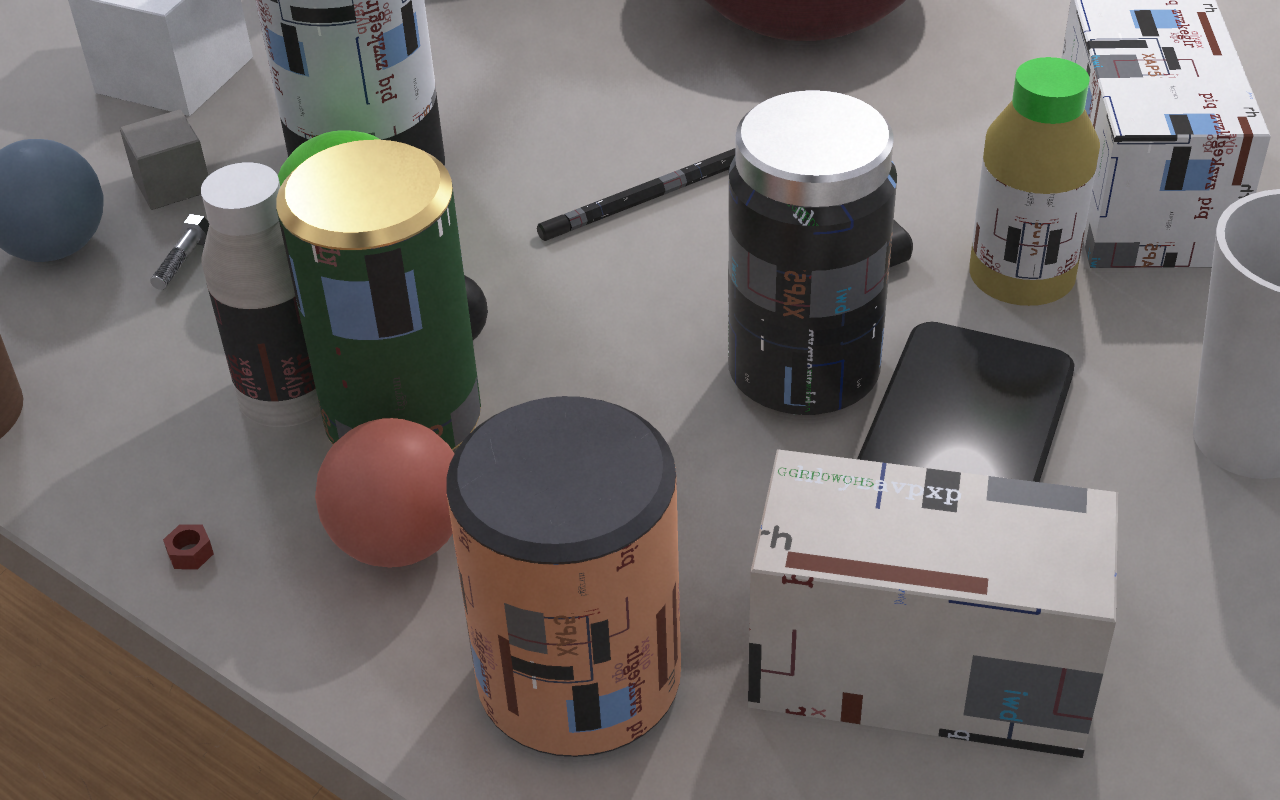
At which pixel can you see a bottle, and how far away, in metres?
(1035,187), 0.731 metres

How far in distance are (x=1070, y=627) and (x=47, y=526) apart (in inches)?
15.77

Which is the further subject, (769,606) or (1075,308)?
(1075,308)

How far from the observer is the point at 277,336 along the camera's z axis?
70.0cm

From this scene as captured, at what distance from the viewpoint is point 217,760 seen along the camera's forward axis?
1.392m

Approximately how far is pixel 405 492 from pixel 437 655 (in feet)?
0.202

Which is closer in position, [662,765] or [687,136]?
[662,765]

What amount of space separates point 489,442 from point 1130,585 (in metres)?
0.257

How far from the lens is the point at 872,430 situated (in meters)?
0.709

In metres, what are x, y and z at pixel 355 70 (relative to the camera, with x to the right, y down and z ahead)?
(-0.128, -0.149, 0.786)

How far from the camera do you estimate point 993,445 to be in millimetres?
701

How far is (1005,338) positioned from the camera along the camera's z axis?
74.7 centimetres

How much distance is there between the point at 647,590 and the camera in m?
0.560

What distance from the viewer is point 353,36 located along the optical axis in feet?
2.539

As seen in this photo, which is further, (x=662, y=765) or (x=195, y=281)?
(x=195, y=281)

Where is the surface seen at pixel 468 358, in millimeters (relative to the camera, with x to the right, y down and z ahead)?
(-69, -17, 700)

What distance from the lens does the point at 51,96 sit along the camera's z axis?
3.025 ft

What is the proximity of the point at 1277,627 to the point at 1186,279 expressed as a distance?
0.200 meters
